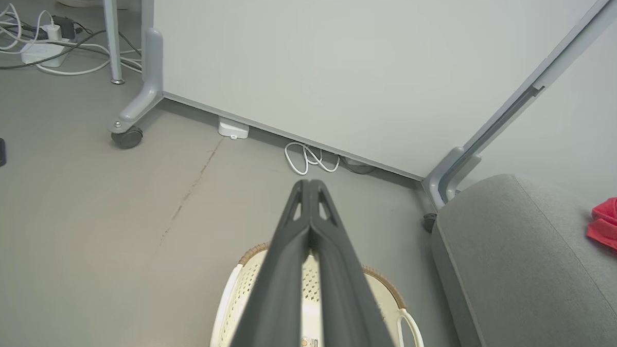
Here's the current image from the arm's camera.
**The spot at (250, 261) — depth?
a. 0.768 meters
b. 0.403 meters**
b

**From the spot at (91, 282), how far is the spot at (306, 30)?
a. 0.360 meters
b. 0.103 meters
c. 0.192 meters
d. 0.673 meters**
d

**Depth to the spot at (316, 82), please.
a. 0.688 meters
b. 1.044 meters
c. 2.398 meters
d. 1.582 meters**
a

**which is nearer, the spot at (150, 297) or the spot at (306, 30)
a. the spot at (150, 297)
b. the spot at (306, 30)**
a

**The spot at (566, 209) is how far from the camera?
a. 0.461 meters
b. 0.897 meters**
a

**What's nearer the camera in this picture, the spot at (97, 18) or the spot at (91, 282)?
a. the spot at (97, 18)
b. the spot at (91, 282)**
b

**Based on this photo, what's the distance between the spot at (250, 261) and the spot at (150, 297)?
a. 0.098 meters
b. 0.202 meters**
b

